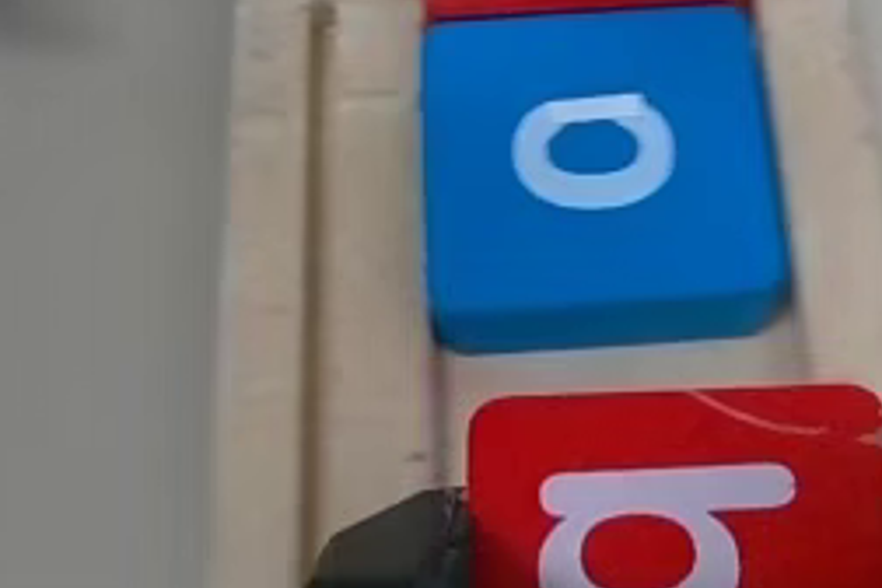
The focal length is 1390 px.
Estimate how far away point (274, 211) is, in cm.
12.6
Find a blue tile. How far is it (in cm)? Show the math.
Pixel: (593, 145)
Edge pixels: (425, 190), (774, 167)
Span in pixels = √((774 - 425)² + (190 - 167)²) = 350 px
Physical span ≈ 3.1 cm
Distance = focal length · physical span / span in pixels = 1390 · 3.1 / 350 = 12.3 cm
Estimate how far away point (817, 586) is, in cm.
9.3
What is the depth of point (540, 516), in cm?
9.6
